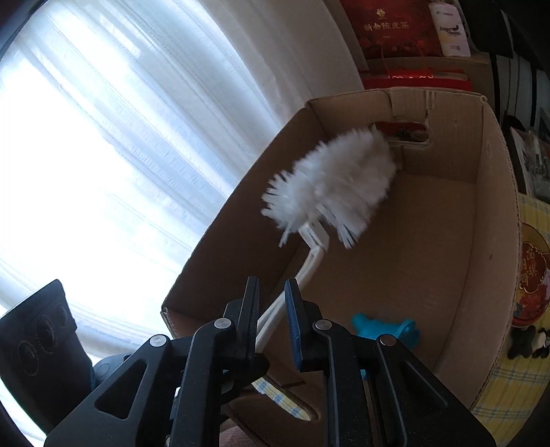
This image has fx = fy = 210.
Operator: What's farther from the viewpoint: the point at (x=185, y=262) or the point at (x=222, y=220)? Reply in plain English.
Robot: Of the point at (x=185, y=262) and the point at (x=222, y=220), the more distant from the viewpoint is the point at (x=185, y=262).
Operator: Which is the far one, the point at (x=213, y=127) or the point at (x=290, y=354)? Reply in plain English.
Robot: Comparing how far the point at (x=213, y=127) and the point at (x=290, y=354) are from the camera, the farther is the point at (x=213, y=127).
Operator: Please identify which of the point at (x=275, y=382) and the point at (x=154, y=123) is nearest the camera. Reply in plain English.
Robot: Out of the point at (x=275, y=382) and the point at (x=154, y=123), closest to the camera is the point at (x=275, y=382).
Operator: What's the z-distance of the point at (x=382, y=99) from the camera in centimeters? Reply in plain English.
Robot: The camera is separated from the point at (x=382, y=99) by 19.8 centimeters.
